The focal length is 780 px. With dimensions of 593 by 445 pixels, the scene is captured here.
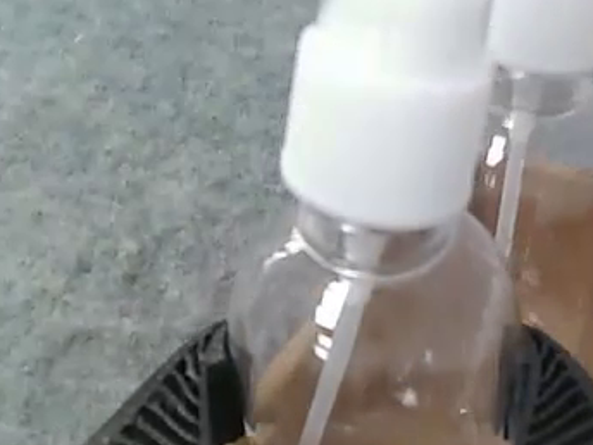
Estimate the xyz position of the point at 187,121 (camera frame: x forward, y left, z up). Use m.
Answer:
(0.339, 0.046, 0.043)

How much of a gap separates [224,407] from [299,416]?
0.44 inches

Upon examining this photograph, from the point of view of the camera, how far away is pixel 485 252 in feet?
0.380

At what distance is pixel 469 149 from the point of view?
0.320ft

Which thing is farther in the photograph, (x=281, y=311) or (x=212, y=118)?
(x=212, y=118)

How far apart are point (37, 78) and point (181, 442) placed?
29.2 cm

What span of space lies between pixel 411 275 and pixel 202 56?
0.922ft

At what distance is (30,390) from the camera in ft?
0.841

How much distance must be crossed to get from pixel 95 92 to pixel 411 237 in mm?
277

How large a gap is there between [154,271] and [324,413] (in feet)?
0.570

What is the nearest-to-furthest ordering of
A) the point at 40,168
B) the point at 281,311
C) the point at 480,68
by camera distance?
the point at 480,68 < the point at 281,311 < the point at 40,168

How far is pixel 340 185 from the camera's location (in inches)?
3.88

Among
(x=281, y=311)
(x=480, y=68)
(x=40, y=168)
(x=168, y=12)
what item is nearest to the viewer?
(x=480, y=68)

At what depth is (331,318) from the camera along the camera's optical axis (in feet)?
0.370

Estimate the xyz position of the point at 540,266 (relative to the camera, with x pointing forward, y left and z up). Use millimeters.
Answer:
(186, -60, -11)

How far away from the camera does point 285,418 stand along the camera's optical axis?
0.122m

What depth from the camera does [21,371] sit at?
261 mm

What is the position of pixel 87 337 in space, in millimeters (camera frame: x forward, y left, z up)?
(269, 67, -37)

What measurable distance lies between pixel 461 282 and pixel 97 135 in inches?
9.86

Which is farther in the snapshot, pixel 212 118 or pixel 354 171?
pixel 212 118

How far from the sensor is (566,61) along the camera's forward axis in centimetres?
14.9

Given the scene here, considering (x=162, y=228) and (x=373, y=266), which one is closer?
(x=373, y=266)

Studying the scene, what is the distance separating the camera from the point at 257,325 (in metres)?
0.121
